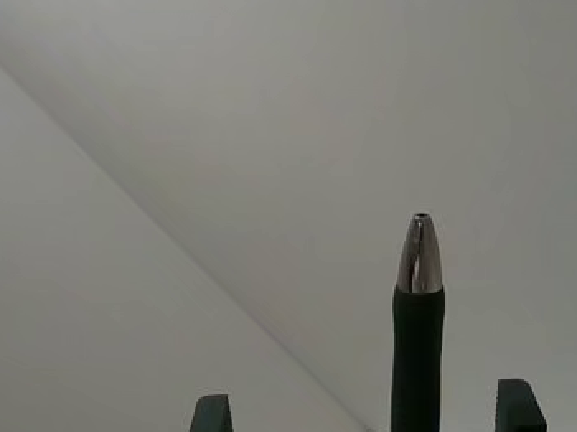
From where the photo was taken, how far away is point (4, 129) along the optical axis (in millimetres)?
773

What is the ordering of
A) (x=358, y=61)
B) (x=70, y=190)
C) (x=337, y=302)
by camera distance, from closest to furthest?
(x=358, y=61) < (x=337, y=302) < (x=70, y=190)

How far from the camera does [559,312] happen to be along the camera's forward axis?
416mm

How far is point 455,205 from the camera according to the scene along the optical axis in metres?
0.405

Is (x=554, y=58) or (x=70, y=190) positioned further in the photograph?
(x=70, y=190)

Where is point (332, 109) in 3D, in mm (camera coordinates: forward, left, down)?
(421, -29, -69)

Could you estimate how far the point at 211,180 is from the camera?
2.065 feet

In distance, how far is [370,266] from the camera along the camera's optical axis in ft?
1.800

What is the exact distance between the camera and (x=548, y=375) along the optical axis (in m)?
0.488

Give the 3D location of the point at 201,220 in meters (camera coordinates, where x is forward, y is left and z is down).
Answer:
(0.727, 0.094, 0.005)

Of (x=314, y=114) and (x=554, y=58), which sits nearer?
(x=554, y=58)

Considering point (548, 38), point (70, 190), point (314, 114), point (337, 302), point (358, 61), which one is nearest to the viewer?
point (548, 38)

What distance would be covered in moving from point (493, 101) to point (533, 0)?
0.065 metres

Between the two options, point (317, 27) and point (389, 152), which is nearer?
point (317, 27)

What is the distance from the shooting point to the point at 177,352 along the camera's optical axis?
0.825 meters

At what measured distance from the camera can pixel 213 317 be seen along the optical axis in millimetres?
854

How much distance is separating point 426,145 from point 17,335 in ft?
1.814

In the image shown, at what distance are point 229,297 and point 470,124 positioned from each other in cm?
57.7

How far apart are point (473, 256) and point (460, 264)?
0.068ft

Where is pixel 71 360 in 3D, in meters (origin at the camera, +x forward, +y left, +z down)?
(0.766, 0.246, 0.165)

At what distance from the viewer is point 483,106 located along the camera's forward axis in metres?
0.326

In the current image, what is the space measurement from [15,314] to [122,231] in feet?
0.496

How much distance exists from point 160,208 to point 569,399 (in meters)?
0.500
